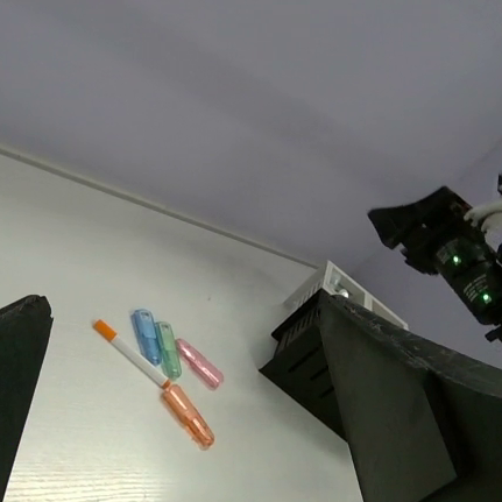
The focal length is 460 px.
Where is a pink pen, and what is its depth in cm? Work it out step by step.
Location: (196, 360)
Edges: (176, 340), (219, 384)
Size in pixels = sqrt((219 - 176)^2 + (384 - 340)^2) = 62 px
Real size: about 8.4 cm
Distance from the camera = focal length * real size / size in pixels = 460 * 8.4 / 62 = 62.3 cm
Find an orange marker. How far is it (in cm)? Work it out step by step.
Location: (172, 395)
Edges: (104, 321), (213, 442)
Size in pixels = sqrt((213 - 104)^2 + (442 - 321)^2) = 163 px
Real size: about 20.0 cm
Distance from the camera = focal length * real size / size in pixels = 460 * 20.0 / 163 = 56.4 cm
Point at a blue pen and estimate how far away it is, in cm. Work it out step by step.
Location: (142, 319)
Edges: (139, 310), (155, 365)
Size in pixels = sqrt((155 - 139)^2 + (365 - 310)^2) = 57 px
Real size: about 8.0 cm
Distance from the camera = focal length * real size / size in pixels = 460 * 8.0 / 57 = 64.6 cm
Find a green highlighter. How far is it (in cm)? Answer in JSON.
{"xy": [170, 360], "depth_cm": 60.3}
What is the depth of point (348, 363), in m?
0.12
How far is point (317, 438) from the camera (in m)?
0.67
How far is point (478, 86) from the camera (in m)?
0.86
